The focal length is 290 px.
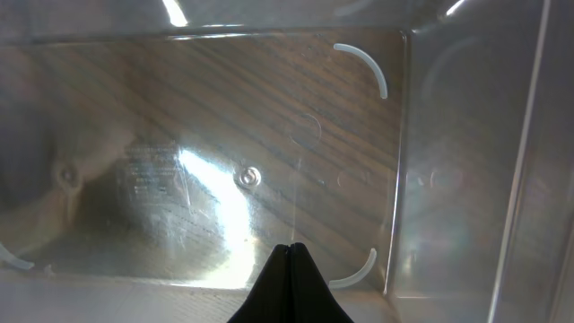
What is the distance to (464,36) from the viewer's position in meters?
0.142

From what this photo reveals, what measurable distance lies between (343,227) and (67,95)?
186 mm

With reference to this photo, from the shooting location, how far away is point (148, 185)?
0.185m

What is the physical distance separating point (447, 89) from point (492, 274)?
115 mm

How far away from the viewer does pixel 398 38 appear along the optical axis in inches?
5.74

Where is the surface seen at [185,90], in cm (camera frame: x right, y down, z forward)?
(-5.7, -4.0, 16.6)

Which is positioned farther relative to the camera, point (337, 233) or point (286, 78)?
point (337, 233)

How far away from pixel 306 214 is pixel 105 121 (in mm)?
136

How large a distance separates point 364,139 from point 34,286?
0.871 feet

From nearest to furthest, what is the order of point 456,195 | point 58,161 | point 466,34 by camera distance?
1. point 466,34
2. point 456,195
3. point 58,161

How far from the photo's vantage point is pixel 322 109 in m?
0.160

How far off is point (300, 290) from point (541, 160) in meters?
0.163

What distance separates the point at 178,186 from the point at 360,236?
0.384 feet

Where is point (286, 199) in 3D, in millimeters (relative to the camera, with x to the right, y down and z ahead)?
(1, 24, 176)

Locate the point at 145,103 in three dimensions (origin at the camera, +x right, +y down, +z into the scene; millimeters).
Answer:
(-82, -33, 171)

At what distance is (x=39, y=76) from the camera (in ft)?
0.573

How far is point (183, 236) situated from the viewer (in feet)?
0.630

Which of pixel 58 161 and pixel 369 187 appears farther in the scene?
pixel 58 161

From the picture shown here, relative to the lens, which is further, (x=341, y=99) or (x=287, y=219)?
(x=287, y=219)

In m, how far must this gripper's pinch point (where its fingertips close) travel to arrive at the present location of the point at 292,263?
0.020

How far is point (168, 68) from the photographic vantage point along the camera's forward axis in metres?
0.164

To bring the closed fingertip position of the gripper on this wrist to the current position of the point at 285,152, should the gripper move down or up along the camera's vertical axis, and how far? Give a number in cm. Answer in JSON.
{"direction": "up", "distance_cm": 3.9}

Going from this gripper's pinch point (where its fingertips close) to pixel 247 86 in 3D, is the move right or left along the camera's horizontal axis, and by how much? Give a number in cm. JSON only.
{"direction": "left", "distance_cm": 2.0}

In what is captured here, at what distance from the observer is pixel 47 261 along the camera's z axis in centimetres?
21.2

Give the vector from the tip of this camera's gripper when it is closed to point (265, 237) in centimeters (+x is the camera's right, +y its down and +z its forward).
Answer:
(-1.2, 1.4, 9.0)

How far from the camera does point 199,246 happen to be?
19.2 centimetres

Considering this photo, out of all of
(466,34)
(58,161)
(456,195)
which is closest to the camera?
(466,34)
